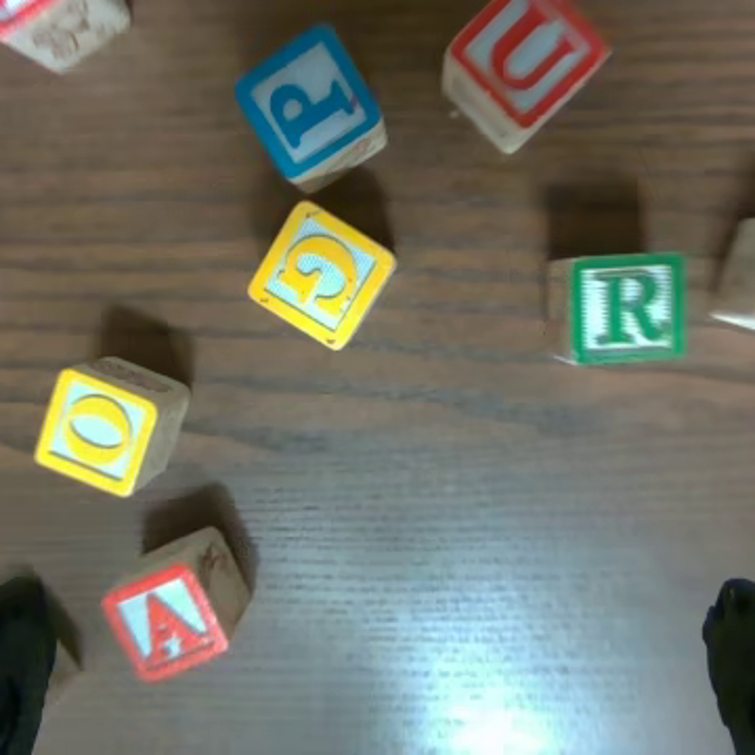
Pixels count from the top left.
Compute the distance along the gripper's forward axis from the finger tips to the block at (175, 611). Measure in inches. About 3.0 in, forward only.
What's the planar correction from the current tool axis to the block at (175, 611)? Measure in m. It's 0.057 m left and 0.075 m down.
